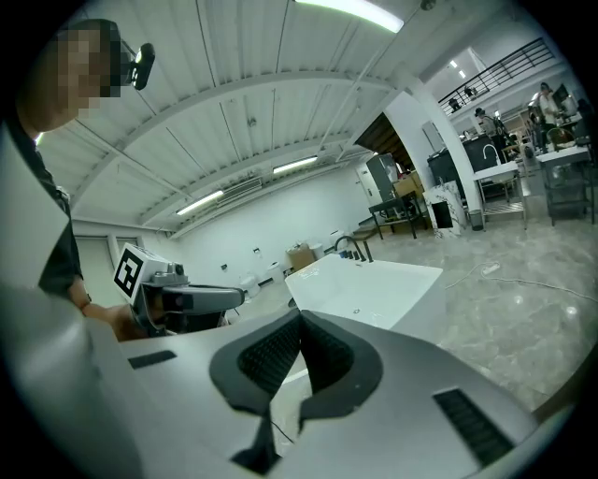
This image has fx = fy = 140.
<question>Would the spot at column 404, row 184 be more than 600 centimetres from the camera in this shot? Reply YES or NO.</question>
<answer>NO</answer>
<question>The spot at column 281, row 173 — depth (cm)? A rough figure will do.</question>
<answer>~404 centimetres</answer>
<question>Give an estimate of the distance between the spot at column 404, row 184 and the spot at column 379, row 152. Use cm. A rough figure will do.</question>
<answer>~189 centimetres</answer>
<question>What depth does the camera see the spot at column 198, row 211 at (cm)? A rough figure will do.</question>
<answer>~356 centimetres</answer>
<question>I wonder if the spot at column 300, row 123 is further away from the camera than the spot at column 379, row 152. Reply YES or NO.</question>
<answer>NO</answer>
